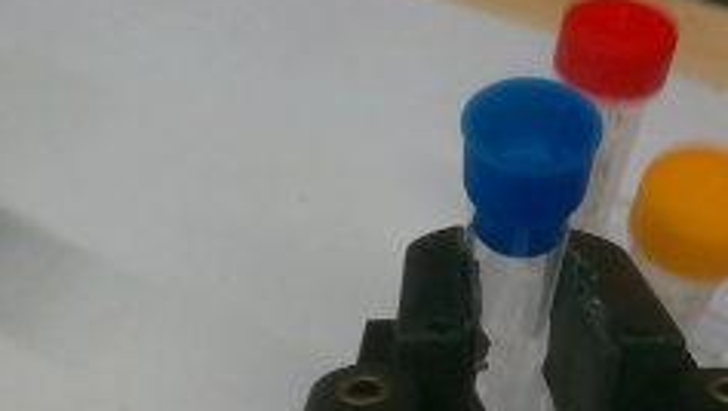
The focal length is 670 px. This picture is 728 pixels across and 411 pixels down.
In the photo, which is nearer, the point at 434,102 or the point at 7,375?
the point at 7,375

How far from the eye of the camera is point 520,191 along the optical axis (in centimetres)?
6.2

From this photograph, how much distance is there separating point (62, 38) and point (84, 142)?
77mm

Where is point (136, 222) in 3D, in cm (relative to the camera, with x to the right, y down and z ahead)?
(-8.4, 0.7, 26.3)

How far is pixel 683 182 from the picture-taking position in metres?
0.10

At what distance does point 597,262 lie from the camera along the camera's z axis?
0.294 feet

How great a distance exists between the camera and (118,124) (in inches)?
11.79

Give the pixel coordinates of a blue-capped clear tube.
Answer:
(526,176)

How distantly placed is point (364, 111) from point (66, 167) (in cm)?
12.2

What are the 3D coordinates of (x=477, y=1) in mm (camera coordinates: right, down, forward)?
(65, -114, 378)

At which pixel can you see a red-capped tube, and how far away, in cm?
[615,44], 11.2 cm

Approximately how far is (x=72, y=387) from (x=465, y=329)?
181 millimetres

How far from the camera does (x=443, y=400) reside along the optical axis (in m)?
0.07

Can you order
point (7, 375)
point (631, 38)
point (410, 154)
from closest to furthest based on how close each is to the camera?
point (631, 38), point (7, 375), point (410, 154)

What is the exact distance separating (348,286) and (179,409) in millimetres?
67

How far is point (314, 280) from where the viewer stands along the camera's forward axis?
0.24 metres

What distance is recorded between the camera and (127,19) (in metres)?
0.35

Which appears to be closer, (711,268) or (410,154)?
(711,268)

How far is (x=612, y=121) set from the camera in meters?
0.12
